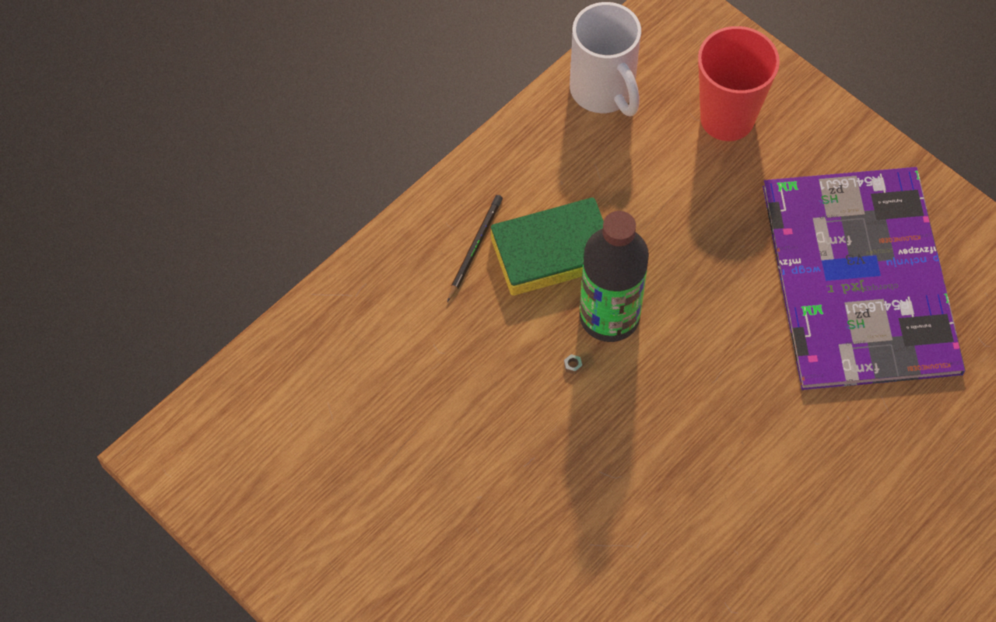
Verify: the cup at (734, 70) has smaller depth from the camera than the surface at (990, 49).
Yes

What's the z-distance of the pencil at (475, 245) from the camera in feet? Number only.
6.1

how far is it the book at (861, 279) to the mug at (605, 73)
In feet, please. Number only.
1.1

